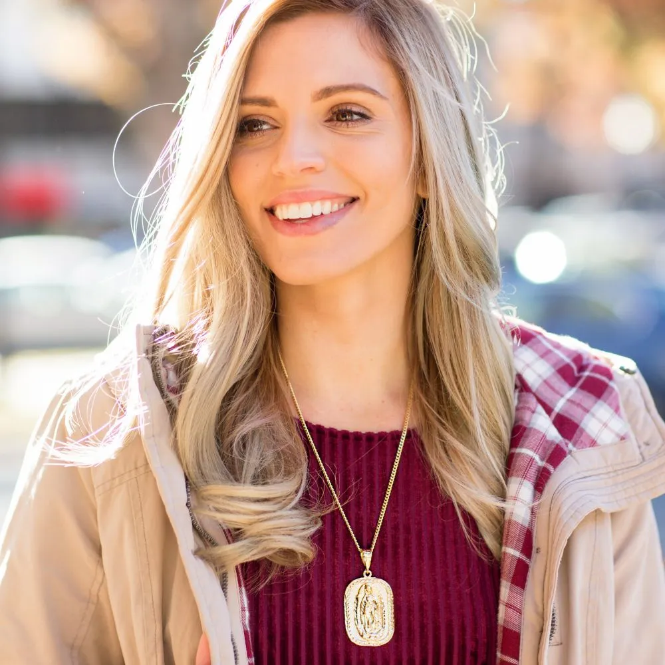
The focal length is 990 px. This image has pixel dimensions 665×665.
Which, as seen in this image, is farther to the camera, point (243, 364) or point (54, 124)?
point (54, 124)

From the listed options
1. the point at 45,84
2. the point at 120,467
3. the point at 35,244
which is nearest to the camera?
the point at 120,467

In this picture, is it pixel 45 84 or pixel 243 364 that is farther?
pixel 45 84

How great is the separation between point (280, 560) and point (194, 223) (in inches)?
36.0

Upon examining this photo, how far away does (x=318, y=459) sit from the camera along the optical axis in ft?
8.46

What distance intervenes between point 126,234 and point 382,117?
1177 centimetres

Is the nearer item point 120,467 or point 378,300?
point 120,467

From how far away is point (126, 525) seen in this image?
7.25 ft

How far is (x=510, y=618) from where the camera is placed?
7.74 ft

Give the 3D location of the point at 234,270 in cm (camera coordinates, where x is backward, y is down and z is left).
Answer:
(-266, -17, 26)

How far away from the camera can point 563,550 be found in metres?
2.37

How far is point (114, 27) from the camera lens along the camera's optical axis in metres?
13.2

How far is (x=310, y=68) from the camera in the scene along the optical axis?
246 cm

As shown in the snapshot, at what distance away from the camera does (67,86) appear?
735 inches

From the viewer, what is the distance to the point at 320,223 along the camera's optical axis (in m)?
2.46

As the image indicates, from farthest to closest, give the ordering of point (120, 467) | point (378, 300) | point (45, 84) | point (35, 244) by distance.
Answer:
point (45, 84) > point (35, 244) > point (378, 300) > point (120, 467)

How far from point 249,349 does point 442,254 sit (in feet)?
1.96

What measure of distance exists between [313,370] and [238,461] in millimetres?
354

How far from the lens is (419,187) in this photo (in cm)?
268

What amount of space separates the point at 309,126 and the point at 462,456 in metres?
0.94

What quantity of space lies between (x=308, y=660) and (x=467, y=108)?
1.49 meters

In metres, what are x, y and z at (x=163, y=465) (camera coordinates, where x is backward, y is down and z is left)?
(-2.24, 0.30, 0.38)

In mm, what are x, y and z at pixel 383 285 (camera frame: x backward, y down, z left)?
(-2748, -130, -142)
